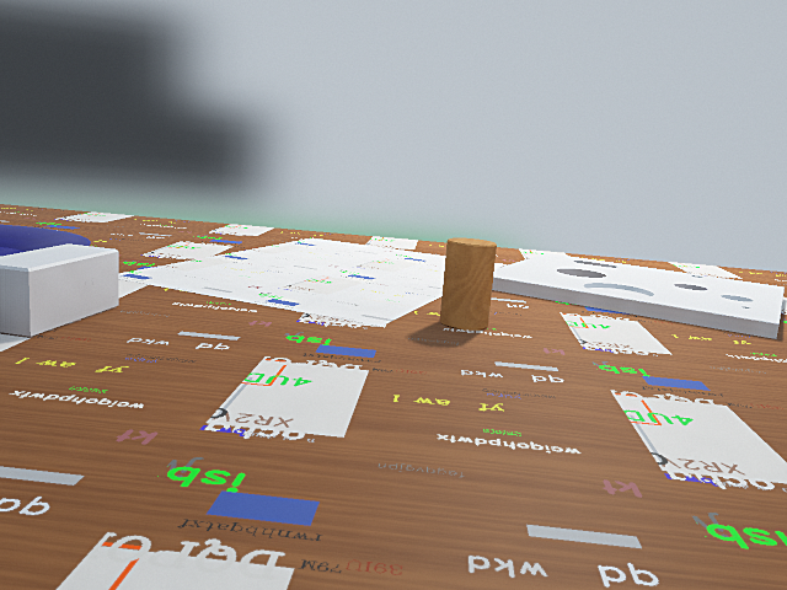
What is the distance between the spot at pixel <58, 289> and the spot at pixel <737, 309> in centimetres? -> 43.3
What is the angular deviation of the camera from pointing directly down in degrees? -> 78
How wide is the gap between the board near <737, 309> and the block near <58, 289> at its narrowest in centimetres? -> 26.9
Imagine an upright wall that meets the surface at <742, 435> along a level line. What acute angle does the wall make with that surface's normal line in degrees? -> 0
